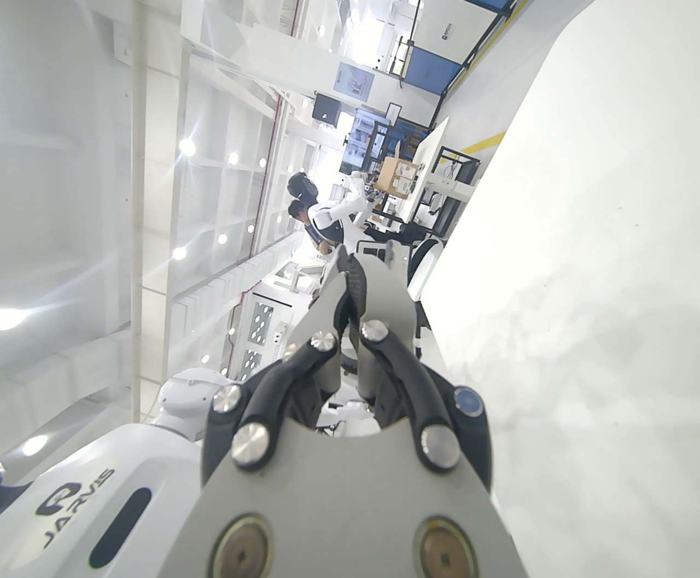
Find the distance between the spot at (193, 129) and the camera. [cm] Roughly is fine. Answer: Depth: 318 cm.
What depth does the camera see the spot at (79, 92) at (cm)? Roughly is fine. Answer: I'd say 210 cm.
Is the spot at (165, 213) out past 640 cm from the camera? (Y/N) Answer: N
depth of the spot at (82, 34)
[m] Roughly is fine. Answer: Estimated at 1.98 m.
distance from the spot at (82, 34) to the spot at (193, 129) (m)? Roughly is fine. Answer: Just about 1.21 m.
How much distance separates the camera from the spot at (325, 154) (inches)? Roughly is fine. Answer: About 193 in.
